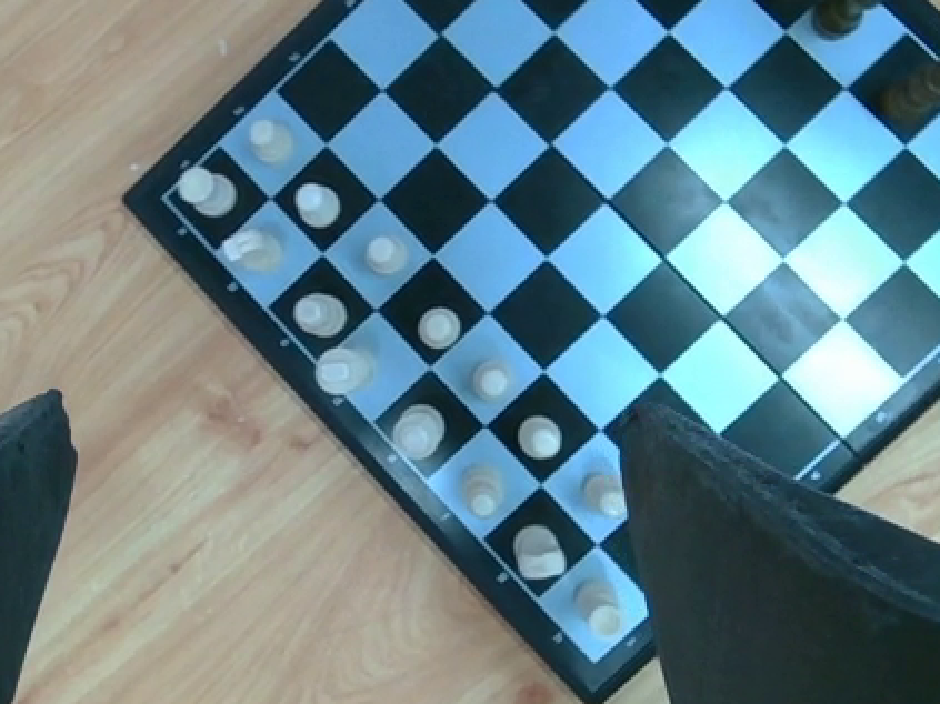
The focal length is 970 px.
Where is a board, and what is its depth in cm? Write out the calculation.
Location: (552, 309)
Edges: (360, 460), (811, 31)
Apparent size = sqrt((811 - 360)**2 + (460 - 31)**2) = 622 px
Actual size ~ 24.4 cm
Depth = focal length * actual size / apparent size = 970 * 24.4 / 622 = 38.1 cm
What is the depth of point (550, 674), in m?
0.39
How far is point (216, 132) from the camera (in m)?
0.40
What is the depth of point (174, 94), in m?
0.42
